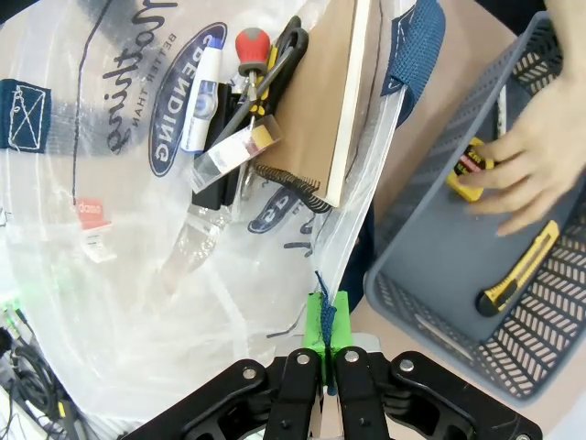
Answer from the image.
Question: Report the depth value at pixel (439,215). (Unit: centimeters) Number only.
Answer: 32.6

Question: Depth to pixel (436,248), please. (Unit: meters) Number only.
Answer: 0.329

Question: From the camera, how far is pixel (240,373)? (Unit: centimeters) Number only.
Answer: 9.7

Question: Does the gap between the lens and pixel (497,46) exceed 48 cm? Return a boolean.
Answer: False

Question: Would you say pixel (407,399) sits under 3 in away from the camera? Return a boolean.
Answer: False

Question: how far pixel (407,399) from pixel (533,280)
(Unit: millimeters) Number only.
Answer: 333

